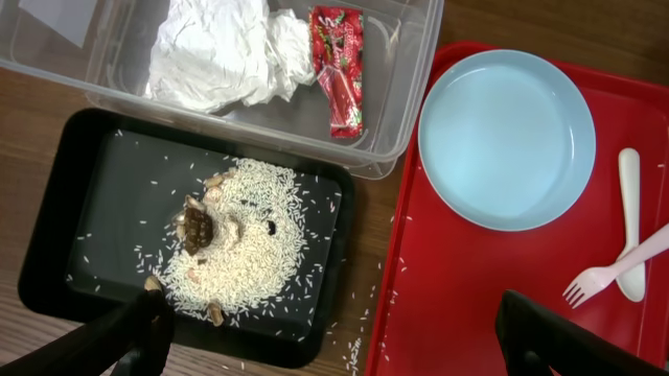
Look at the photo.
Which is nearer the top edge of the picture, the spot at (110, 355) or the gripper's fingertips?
The gripper's fingertips

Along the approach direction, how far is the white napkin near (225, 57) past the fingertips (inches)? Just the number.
11.0

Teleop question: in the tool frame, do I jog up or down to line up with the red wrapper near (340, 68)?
up

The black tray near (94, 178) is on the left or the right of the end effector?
left

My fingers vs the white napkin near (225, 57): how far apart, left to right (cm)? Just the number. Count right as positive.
-10.7

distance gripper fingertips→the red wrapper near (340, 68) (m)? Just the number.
0.288

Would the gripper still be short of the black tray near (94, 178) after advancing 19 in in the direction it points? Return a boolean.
False

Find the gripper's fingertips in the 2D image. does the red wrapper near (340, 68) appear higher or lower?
Higher

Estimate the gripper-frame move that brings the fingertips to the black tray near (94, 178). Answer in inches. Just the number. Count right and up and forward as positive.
-9.4, -2.6, 9.2

